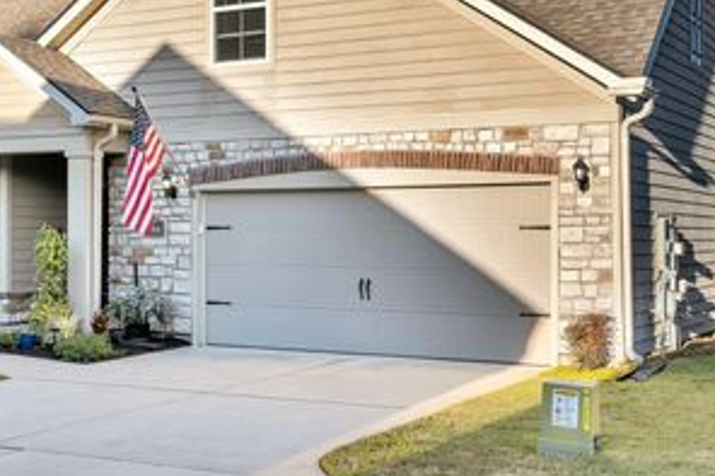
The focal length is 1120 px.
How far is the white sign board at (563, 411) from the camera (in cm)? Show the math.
Endpoints: (564, 393), (564, 428)
True size ~ 23.7 cm
Size in pixels = 428 - 393 = 35 px
Depth = focal length * true size / size in pixels = 1120 * 23.7 / 35 = 758.4 cm
